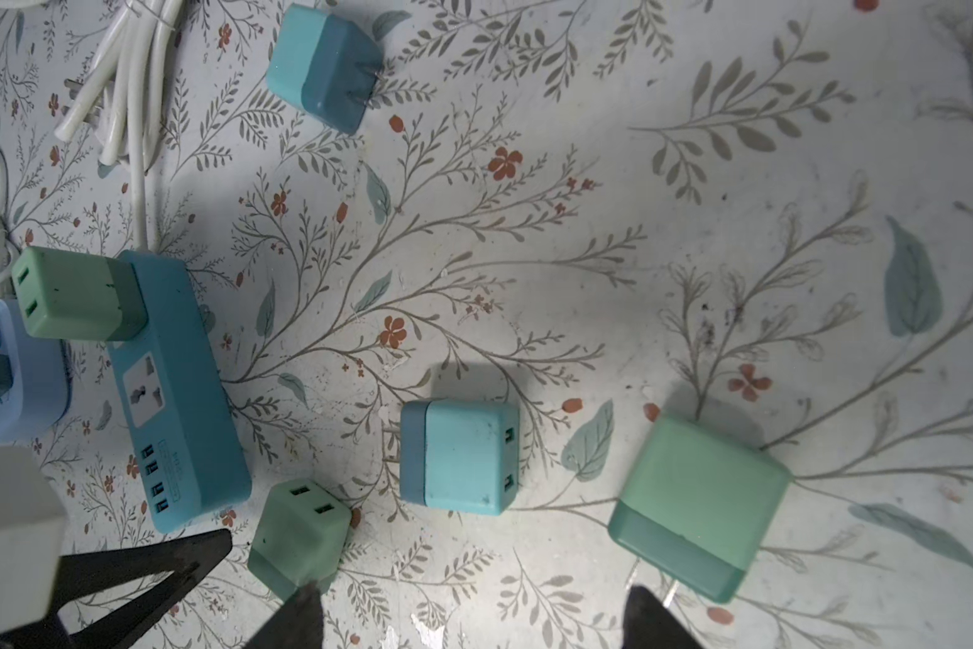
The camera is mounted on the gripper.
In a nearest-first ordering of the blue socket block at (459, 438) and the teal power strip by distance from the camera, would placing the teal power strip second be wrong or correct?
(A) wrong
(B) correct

(B)

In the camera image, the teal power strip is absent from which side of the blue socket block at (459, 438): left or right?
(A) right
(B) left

(A)

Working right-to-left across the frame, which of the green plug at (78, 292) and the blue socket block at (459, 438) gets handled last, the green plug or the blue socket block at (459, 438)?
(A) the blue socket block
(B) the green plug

(B)

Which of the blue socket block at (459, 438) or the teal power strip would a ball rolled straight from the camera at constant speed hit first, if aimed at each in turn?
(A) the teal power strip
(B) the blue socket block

(B)

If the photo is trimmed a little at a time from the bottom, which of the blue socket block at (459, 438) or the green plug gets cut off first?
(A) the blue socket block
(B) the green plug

(A)

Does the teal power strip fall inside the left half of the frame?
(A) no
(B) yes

(B)

